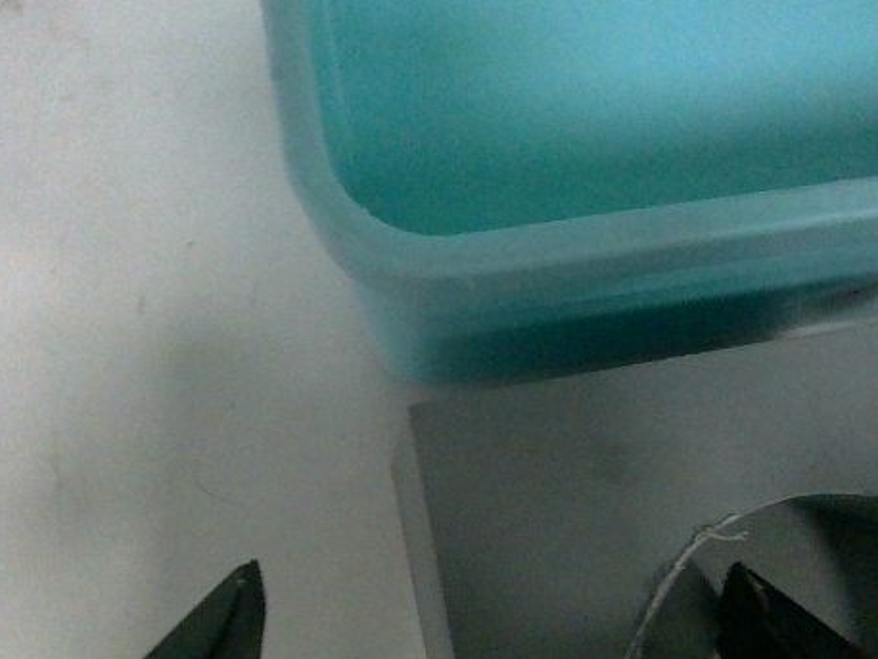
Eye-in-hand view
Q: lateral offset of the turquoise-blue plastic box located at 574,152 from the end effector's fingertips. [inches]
Right: 1.2 inches.
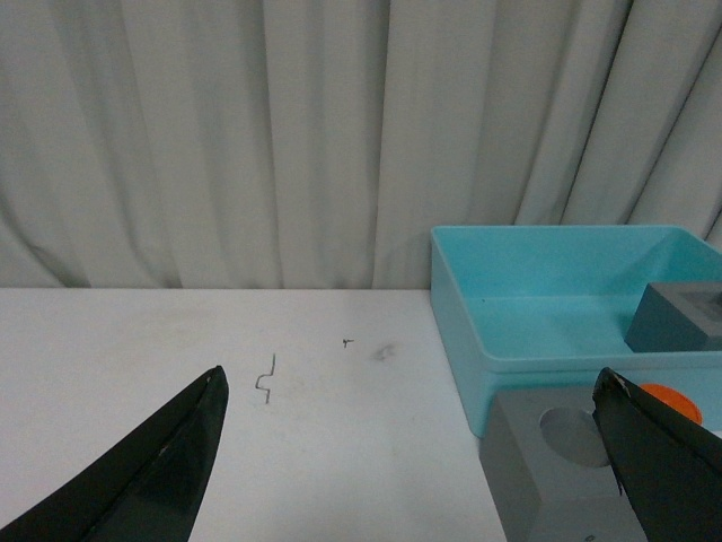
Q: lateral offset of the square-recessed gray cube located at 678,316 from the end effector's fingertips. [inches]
Right: 11.7 inches.
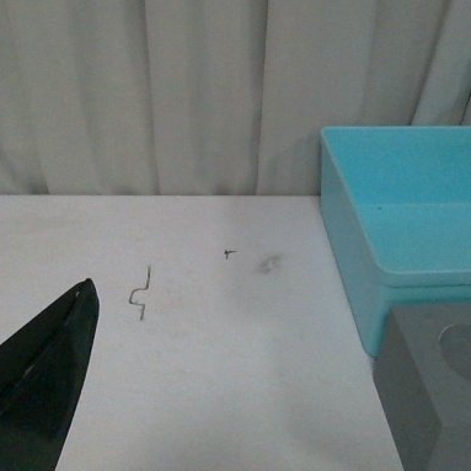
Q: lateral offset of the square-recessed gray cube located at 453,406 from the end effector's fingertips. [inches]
Right: 4.3 inches.
